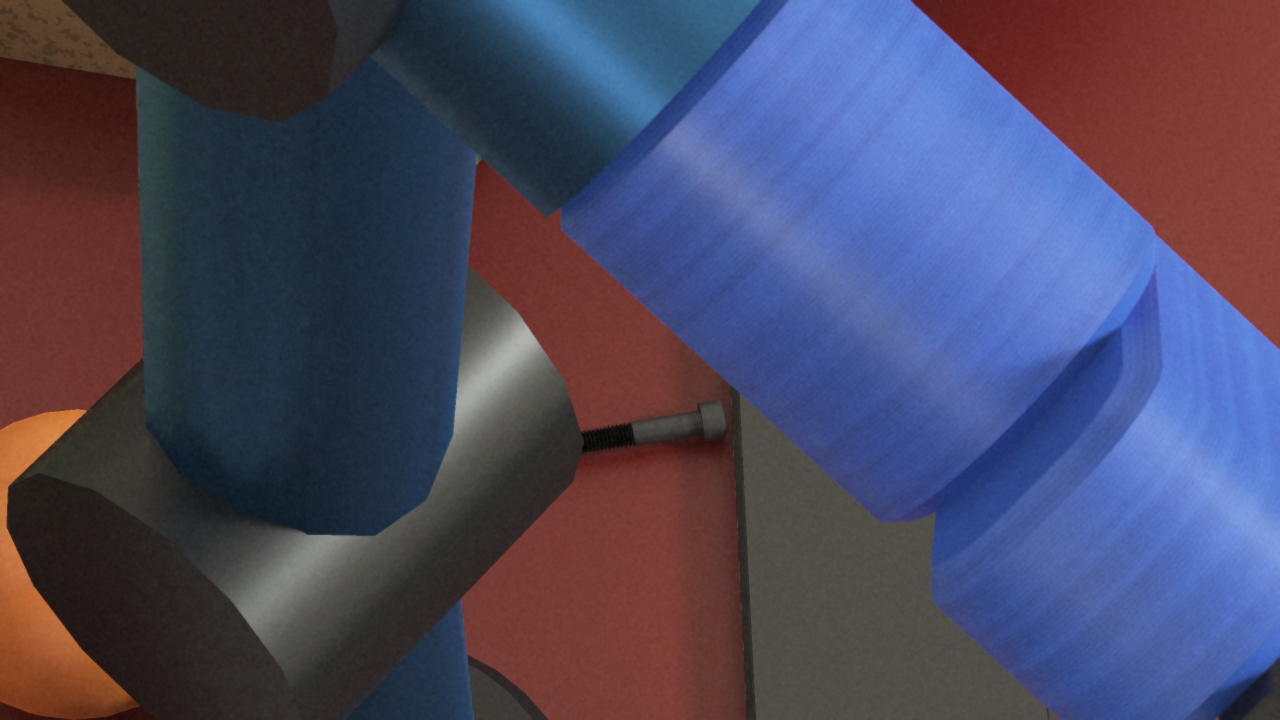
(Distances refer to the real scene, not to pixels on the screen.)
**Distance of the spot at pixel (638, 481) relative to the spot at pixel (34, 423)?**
14.6 cm

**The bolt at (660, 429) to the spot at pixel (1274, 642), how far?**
47.3 cm

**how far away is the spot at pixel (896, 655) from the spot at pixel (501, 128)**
41.4 cm

